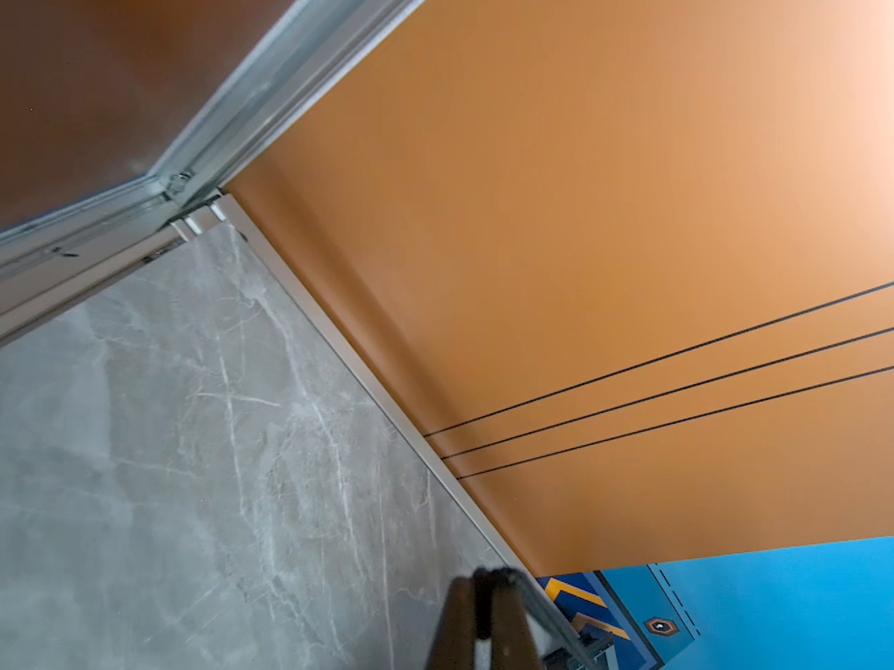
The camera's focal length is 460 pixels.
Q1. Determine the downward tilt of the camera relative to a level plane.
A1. 33 deg

